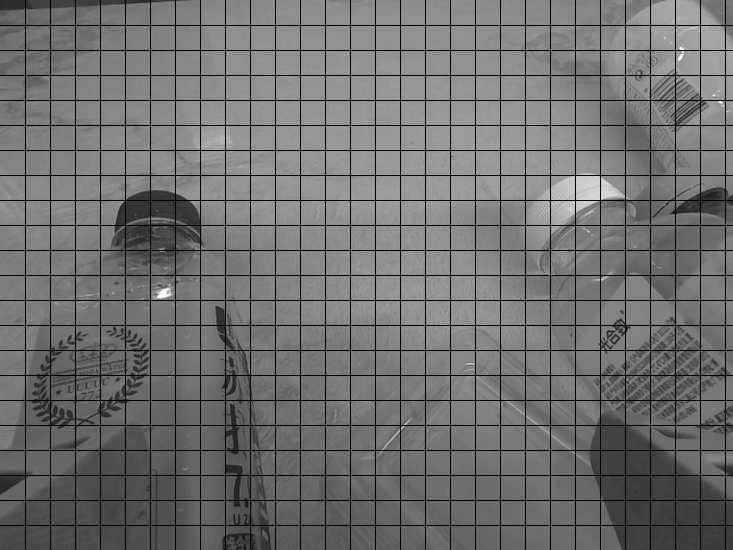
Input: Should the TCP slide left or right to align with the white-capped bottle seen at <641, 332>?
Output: Right.
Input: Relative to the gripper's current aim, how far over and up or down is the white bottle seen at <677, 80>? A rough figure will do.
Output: 16 centimeters to the right and 6 centimeters up, then it's aligned.
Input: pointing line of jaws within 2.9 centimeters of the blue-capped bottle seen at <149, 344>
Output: no
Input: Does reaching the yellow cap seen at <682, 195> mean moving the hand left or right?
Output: Going by the photo, right.
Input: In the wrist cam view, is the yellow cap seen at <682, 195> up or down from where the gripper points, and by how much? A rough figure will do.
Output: About 2 centimeters up.
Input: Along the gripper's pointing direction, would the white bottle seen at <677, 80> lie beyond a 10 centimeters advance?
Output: yes
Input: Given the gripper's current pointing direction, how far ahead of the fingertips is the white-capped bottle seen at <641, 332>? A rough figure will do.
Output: About 4 centimeters along the axis.
